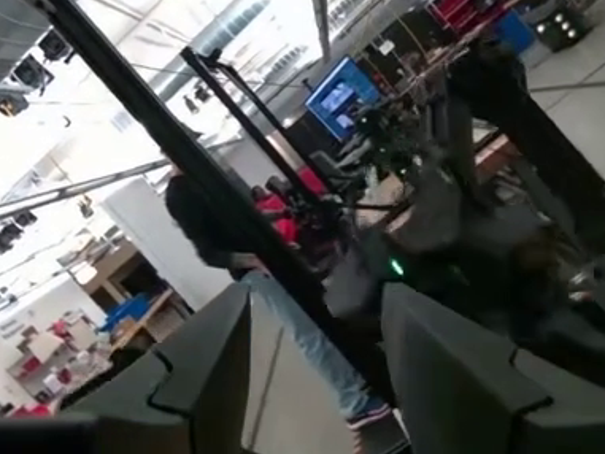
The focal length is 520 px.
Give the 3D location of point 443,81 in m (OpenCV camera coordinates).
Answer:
(0.140, -0.146, 0.520)

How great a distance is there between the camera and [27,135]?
4.001 metres

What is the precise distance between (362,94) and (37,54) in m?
2.228

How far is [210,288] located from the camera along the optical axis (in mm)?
5364

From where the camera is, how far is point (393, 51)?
5.021m

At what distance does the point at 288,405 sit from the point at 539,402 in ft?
12.254

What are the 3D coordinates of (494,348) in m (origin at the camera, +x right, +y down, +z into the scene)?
(0.028, 0.018, 0.077)

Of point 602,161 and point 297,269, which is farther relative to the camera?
point 602,161

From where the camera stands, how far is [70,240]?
5178 mm

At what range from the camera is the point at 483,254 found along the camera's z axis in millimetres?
318

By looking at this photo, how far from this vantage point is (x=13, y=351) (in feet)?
15.741

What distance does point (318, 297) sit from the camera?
0.680m

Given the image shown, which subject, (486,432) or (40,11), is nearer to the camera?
(486,432)

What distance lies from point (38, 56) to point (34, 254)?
233.6 centimetres

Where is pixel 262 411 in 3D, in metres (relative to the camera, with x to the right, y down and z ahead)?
(-0.297, 1.354, 3.782)

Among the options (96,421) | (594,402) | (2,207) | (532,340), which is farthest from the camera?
(2,207)

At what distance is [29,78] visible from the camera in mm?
3349

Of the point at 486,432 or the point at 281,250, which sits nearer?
the point at 486,432

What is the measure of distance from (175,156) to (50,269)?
16.583 feet

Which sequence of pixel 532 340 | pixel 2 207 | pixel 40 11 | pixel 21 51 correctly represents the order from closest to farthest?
1. pixel 532 340
2. pixel 40 11
3. pixel 21 51
4. pixel 2 207

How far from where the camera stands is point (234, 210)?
0.661m

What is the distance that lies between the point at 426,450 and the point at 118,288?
565.2cm

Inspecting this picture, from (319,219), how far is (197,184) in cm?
163.7
